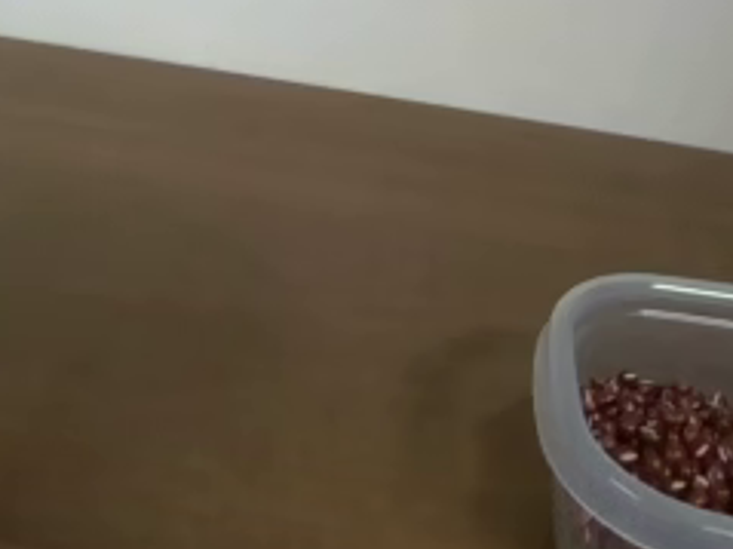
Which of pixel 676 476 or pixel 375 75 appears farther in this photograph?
pixel 375 75

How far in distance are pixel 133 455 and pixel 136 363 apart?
0.050 metres

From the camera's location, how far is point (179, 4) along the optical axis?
609 millimetres

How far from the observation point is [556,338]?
304 mm

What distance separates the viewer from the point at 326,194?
512 millimetres

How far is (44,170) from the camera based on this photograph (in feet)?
1.629

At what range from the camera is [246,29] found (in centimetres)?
61.3

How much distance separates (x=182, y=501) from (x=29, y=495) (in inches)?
1.93

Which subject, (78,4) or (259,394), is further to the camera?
(78,4)

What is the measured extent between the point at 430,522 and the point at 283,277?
0.147 m

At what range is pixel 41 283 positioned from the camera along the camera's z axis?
0.417 m

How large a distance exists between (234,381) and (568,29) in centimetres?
32.7

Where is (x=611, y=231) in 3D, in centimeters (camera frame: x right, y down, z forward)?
(12.6, -2.3, 51.8)

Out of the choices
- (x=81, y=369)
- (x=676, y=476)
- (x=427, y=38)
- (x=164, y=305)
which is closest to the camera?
(x=676, y=476)

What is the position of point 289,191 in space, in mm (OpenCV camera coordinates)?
(-40, -43, 510)

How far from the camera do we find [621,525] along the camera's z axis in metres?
0.253

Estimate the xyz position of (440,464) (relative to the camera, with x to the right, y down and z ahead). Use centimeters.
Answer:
(2.6, 6.6, 35.8)

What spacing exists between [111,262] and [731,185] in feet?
1.175

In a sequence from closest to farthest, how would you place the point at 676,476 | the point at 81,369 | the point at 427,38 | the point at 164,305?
the point at 676,476, the point at 81,369, the point at 164,305, the point at 427,38

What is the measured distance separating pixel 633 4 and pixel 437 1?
0.377 feet

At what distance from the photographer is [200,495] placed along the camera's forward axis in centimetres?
33.3

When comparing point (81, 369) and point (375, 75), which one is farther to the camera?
point (375, 75)

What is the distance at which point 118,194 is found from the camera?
1.593 ft
